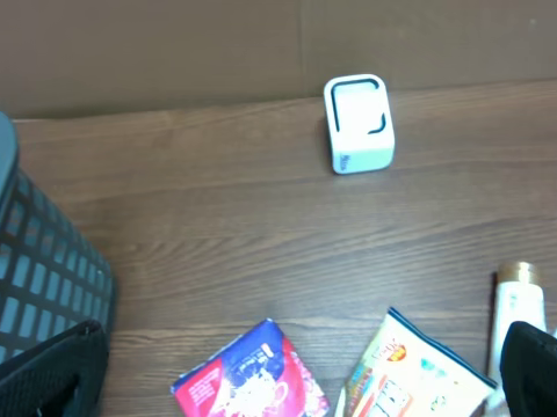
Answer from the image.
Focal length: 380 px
Estimate how far from the lens the spot at pixel [326, 64] is. [cm] Just the number.
60.1

The spot at pixel [403, 240] from the spot at pixel [221, 188], distance in cm? Just the number.
28.1

Which one's further back, the spot at pixel [293, 388] or the spot at pixel [337, 64]?
spot at pixel [337, 64]

Is the distance from the camera to the spot at pixel [221, 27] greater than the distance to the spot at pixel [106, 397]?
yes

What is the depth value of the spot at pixel [221, 188] in cm? Just the number.
58.7

